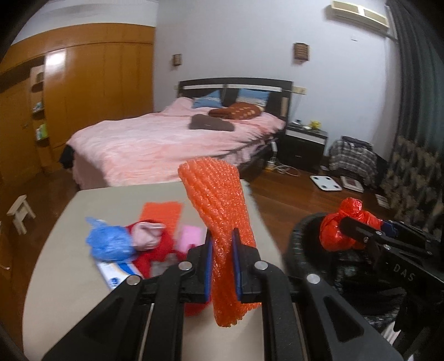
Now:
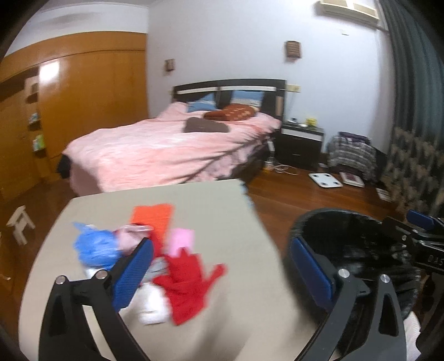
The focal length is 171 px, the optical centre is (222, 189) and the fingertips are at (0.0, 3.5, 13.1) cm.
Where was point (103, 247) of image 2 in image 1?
[117, 243]
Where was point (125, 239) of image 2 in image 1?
[140, 236]
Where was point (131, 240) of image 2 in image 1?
[146, 237]
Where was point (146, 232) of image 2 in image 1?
[159, 229]
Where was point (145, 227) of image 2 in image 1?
[159, 224]
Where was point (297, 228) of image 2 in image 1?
[297, 230]
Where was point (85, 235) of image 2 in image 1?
[98, 230]
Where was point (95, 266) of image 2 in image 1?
[108, 261]
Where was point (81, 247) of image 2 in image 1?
[95, 241]
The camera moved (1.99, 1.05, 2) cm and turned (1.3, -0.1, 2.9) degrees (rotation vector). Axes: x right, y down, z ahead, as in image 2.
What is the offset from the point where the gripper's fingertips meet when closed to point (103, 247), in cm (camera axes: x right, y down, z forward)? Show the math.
Same point in image 1: (117, 243)
Lens distortion: too large to triangulate
Estimated depth ≈ 20.6 cm
Right of the camera ≈ -18.5 cm
Down from the camera ≈ 9.1 cm
From the fingertips = (right, down, depth) − fingertips = (-18.5, 9.1, 20.6) − (0.0, 3.5, 13.1) = (-18.5, 5.6, 7.5) cm
Between the fingers? no
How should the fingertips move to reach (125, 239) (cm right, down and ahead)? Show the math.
Same point in image 1: (140, 236)
Lens distortion: too large to triangulate
Estimated depth ≈ 21.0 cm
Right of the camera ≈ -14.0 cm
Down from the camera ≈ 7.3 cm
From the fingertips = (right, down, depth) − fingertips = (-14.0, 7.3, 21.0) − (0.0, 3.5, 13.1) = (-14.0, 3.8, 7.9) cm
Between the fingers? no
